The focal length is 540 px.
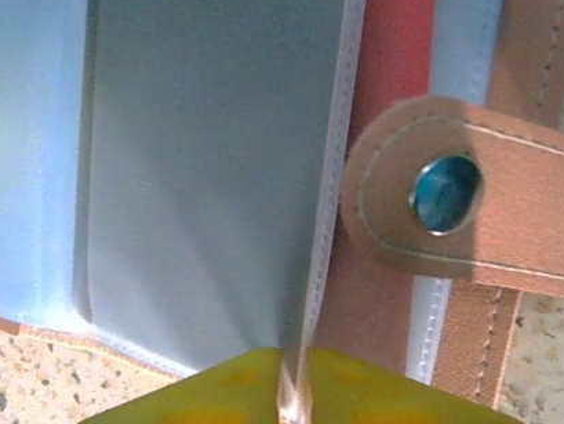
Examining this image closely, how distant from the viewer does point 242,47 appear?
94mm

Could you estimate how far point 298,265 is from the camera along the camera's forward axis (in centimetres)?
9.8

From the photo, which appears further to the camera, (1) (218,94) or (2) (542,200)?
(1) (218,94)

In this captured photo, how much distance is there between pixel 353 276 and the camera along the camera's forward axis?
9.7cm

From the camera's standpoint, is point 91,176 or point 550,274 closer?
point 550,274

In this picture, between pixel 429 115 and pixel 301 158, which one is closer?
pixel 429 115

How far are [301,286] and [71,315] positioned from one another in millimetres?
56

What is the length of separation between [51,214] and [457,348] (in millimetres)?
87

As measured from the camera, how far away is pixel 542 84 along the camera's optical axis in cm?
8.6

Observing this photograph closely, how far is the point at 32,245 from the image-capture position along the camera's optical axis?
0.121 metres

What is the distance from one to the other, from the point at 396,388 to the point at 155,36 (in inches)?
2.91

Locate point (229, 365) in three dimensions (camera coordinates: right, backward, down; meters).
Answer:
(-0.008, -0.084, 0.023)

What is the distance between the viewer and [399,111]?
0.190ft

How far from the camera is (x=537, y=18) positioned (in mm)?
84

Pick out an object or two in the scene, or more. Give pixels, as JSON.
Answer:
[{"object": "clear sleeve", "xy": [331, 47]}]

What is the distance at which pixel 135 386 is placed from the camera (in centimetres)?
12.6

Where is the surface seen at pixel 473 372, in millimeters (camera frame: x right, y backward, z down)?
(33, -93, 27)
